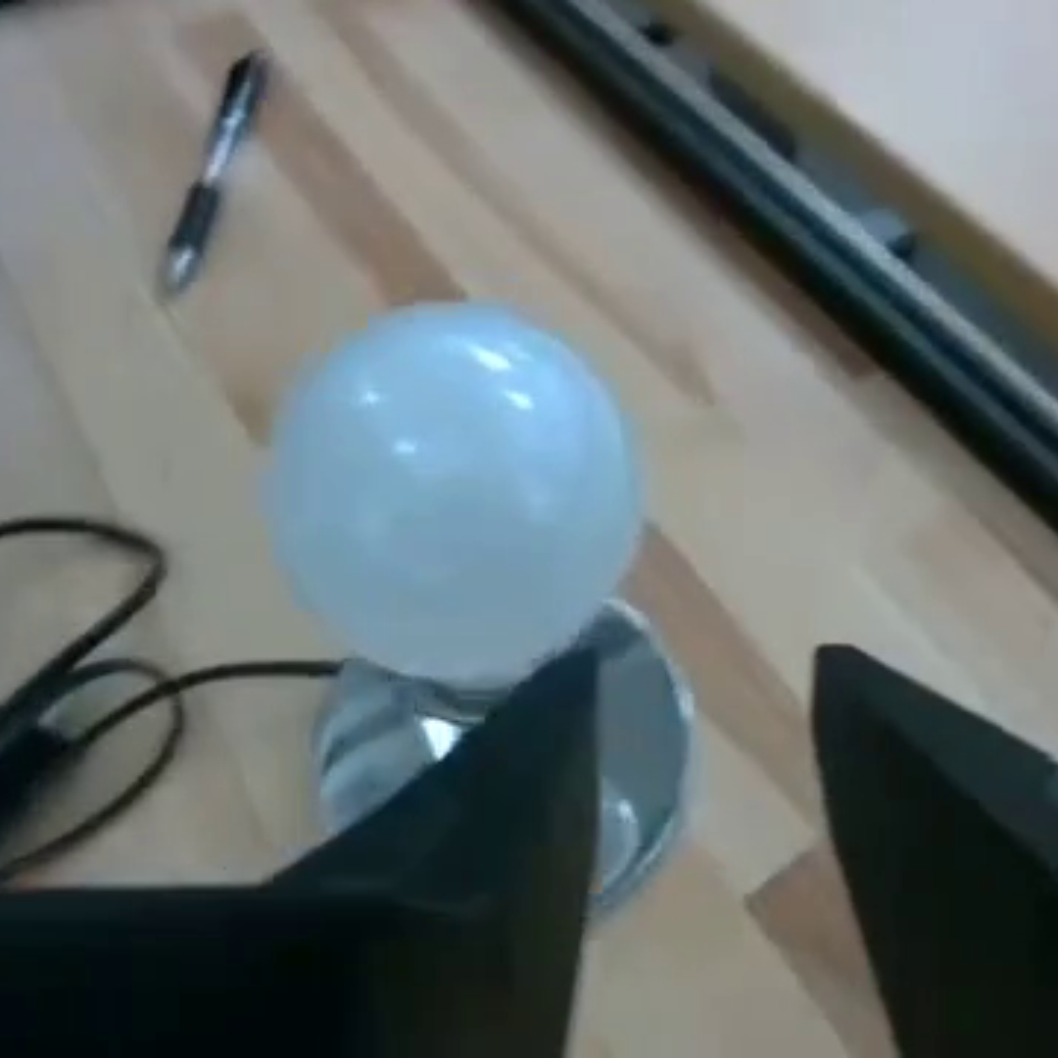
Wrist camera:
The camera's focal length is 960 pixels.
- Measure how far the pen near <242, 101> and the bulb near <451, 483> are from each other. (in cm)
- 35.5 cm
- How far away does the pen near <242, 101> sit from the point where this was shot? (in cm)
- 40.1 cm
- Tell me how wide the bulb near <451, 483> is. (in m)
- 0.054 m
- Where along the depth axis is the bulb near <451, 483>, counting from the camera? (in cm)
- 12.7 cm
